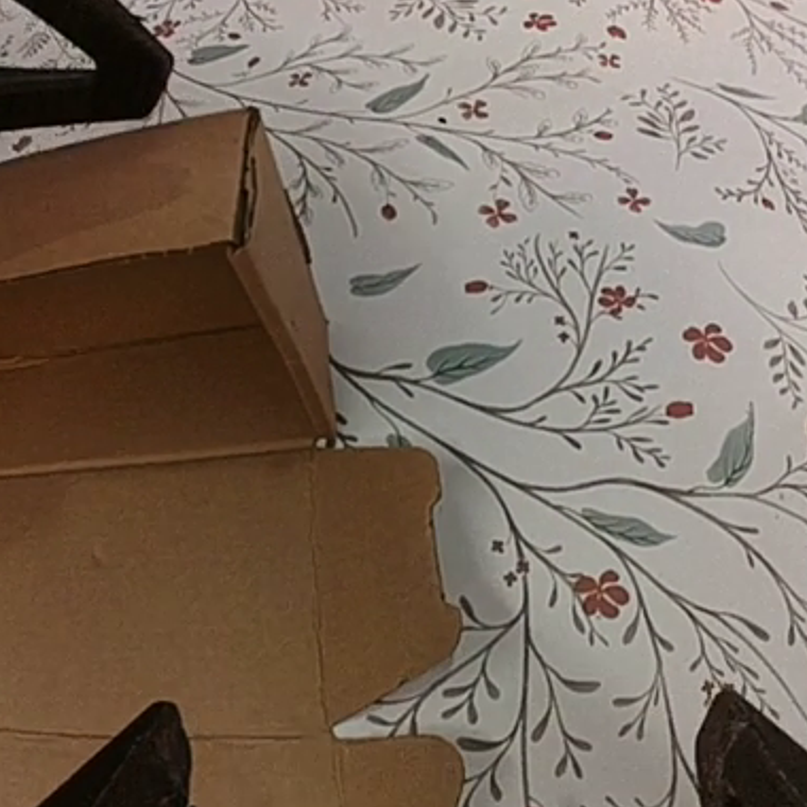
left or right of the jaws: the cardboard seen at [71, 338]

Left!

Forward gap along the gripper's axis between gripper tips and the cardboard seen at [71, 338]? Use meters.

The cardboard seen at [71, 338]: 0.163 meters.

